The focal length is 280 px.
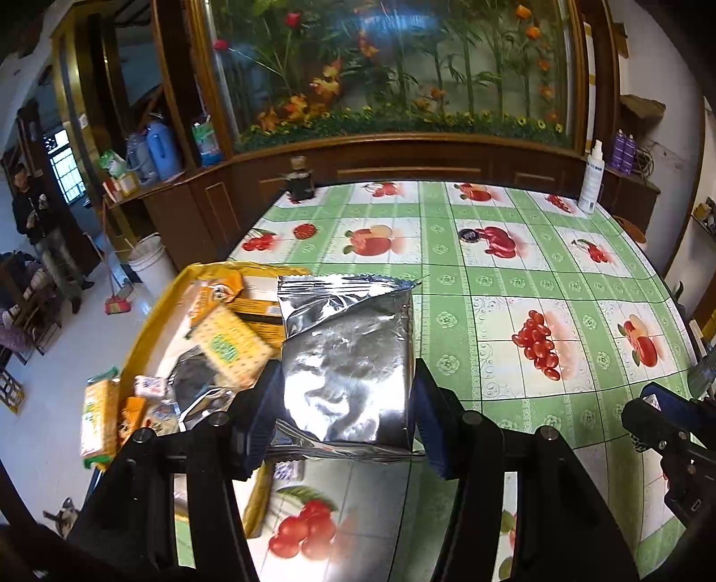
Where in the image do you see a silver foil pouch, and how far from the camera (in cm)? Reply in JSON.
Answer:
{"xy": [347, 354], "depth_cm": 10.9}

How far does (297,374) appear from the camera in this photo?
0.357ft

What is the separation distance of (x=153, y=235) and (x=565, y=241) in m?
2.161

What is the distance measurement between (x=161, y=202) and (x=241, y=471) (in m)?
1.652

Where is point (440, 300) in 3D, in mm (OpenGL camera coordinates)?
(113, -8, -311)

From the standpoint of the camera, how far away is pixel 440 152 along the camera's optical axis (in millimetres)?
1054

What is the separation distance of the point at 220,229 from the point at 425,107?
123.0 centimetres

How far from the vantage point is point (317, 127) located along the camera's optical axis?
110.9cm

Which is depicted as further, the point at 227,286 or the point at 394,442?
the point at 227,286

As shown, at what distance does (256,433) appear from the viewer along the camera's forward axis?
7.6cm

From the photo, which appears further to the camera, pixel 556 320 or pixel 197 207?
pixel 197 207

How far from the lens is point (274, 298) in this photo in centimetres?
34.4

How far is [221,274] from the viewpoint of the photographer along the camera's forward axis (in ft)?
1.129

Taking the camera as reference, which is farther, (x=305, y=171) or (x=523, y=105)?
(x=523, y=105)

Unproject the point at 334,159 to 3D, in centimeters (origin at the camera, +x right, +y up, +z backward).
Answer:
(-4.3, 61.7, -116.2)

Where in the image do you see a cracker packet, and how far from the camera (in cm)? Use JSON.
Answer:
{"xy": [231, 347], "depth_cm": 22.7}

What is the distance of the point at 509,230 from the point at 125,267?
2581 mm

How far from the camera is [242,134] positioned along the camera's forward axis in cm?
119.0

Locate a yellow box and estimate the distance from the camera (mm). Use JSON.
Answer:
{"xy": [148, 331], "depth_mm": 267}

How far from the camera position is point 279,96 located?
1.033 meters
